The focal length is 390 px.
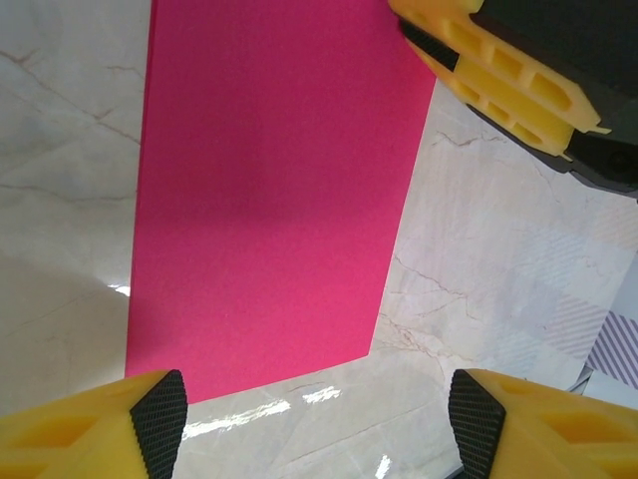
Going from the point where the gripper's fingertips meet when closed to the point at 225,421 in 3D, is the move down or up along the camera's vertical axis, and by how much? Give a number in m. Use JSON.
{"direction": "down", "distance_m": 0.025}

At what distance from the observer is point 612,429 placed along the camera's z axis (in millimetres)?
63

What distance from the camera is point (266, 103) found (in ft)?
0.33

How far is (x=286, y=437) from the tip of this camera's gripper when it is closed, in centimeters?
7.6

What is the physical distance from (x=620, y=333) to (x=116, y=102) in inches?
25.96

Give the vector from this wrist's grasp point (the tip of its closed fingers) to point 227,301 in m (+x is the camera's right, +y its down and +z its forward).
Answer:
(-0.026, -0.017, 0.021)

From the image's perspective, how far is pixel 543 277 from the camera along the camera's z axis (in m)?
0.28

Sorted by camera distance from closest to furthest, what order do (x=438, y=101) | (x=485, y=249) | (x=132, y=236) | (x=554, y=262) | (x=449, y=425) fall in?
(x=132, y=236), (x=438, y=101), (x=485, y=249), (x=449, y=425), (x=554, y=262)

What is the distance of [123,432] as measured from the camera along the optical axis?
66mm

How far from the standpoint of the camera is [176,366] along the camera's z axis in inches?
4.35

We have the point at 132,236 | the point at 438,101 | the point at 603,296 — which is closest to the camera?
the point at 132,236

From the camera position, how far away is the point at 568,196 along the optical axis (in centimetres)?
26.0

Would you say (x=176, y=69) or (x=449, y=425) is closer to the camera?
(x=176, y=69)

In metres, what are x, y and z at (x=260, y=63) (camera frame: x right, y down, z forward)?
(-0.013, -0.043, 0.095)

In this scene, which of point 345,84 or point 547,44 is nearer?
point 547,44

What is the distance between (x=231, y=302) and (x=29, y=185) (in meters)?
0.06

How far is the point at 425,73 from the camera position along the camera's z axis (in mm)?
132

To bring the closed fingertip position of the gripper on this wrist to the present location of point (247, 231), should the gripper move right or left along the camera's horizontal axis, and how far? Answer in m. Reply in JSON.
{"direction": "left", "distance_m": 0.019}

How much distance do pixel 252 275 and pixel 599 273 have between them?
0.41m

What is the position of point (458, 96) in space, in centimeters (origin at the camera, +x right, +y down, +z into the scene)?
(4.9, -4.9, 13.2)

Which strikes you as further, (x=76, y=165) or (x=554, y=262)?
(x=554, y=262)

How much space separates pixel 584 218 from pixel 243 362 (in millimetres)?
294

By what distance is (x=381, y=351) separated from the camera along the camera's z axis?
17.7cm

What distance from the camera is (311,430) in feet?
0.54

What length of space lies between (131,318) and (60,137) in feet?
0.15

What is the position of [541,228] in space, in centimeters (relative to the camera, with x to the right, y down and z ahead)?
(14.6, -0.8, 24.8)
